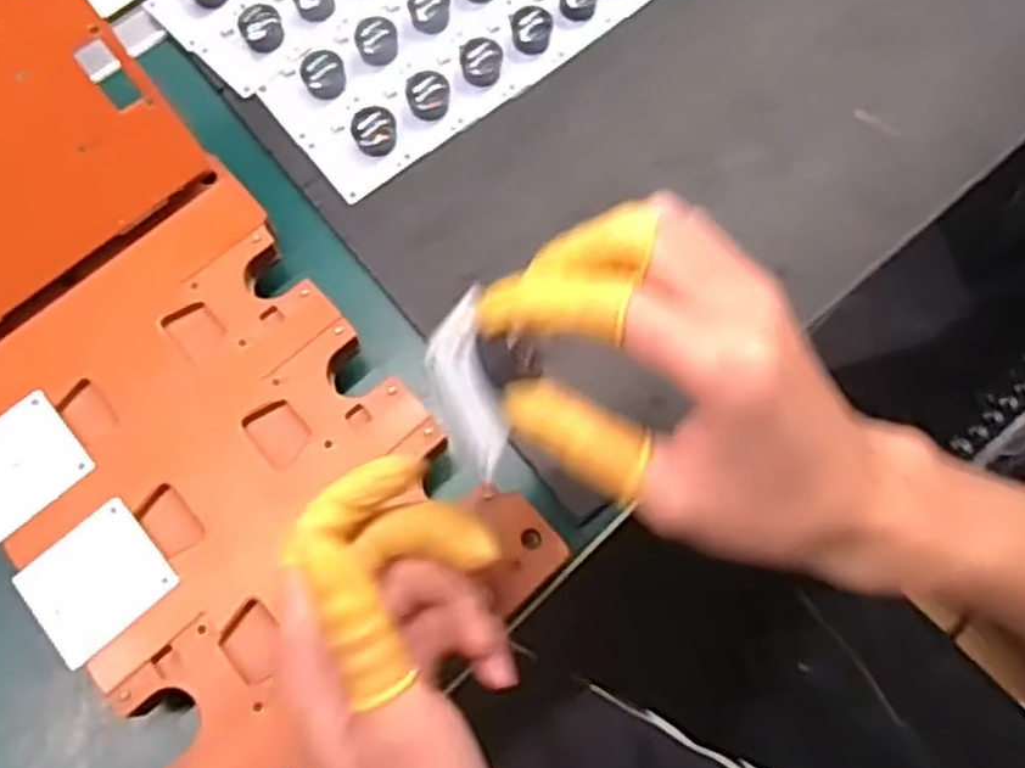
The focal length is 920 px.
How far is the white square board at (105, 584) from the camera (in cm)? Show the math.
Endpoints: (41, 629), (153, 541)
Physical size ≈ 5.5 cm
Size in the image = √((153 − 41)² + (629 − 541)²) = 142 px
Distance = focal length × physical size / size in the image = 920 × 5.5 / 142 = 35.6 cm
